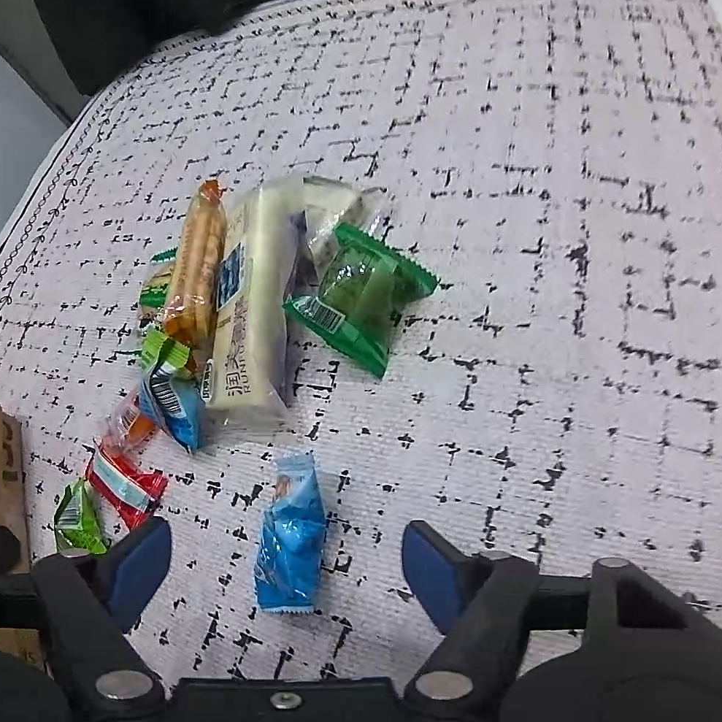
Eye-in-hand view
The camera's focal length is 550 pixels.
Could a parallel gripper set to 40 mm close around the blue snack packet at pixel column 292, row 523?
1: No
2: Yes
2
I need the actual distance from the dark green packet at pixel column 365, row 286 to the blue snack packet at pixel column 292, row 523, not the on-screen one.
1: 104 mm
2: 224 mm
1
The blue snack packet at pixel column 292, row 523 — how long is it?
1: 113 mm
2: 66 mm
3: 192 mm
2
